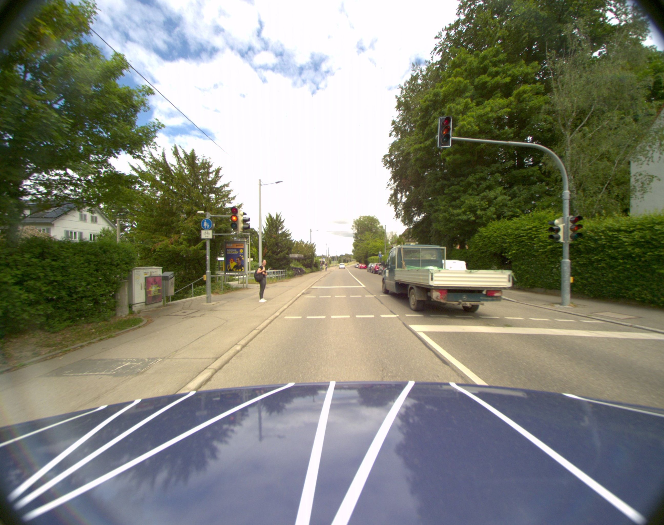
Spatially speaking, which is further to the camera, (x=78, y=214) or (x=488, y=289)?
(x=78, y=214)

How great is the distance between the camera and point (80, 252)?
5570 millimetres

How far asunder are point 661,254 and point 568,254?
1.92 m

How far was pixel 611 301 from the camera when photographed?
8.24 meters

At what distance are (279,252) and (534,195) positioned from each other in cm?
2022

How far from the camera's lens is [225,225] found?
12207 mm

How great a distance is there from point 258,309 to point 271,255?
1514 centimetres

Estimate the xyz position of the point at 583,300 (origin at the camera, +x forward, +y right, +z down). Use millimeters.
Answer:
(9248, 9907, 1416)

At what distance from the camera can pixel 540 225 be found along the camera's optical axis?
1100 centimetres

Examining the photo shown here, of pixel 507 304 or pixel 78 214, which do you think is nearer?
pixel 507 304

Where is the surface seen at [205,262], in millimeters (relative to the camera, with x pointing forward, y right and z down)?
(12366, -6783, -143)

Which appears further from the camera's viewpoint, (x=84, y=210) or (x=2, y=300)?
(x=84, y=210)

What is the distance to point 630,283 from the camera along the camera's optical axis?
7.60 m

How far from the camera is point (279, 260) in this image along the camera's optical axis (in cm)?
2352

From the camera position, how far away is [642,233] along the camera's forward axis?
7339 mm

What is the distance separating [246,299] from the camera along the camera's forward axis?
10712 millimetres

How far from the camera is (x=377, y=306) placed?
883 centimetres

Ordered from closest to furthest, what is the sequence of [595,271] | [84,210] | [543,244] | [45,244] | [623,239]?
1. [45,244]
2. [84,210]
3. [623,239]
4. [595,271]
5. [543,244]

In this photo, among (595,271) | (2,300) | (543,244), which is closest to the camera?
(2,300)

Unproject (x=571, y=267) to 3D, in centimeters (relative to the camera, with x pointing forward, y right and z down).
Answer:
(960, 980, 10)

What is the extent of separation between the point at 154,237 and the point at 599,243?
60.4 ft

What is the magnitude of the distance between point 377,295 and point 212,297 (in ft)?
26.1

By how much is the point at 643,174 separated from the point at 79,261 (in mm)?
23455
